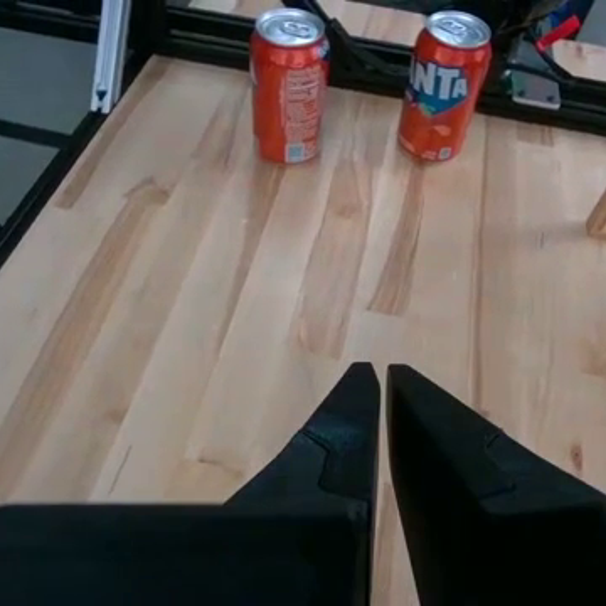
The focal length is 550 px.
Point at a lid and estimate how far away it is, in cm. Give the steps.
Position in the image: (288, 26)
Edges: (256, 27), (324, 27)
Size in the image = 324 - 256 = 68 px
Real size ≈ 5.3 cm
Depth = focal length × real size / size in the image = 550 × 5.3 / 68 = 42.9 cm
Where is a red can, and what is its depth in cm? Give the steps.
Position in the image: (453, 53)
Edges: (410, 75), (477, 97)
Size in the image = √((477 - 410)² + (97 - 75)²) = 71 px
Real size ≈ 6.1 cm
Depth = focal length × real size / size in the image = 550 × 6.1 / 71 = 47.3 cm
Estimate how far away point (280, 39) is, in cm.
42.3
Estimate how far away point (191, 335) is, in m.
0.403
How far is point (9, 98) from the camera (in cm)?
189.0
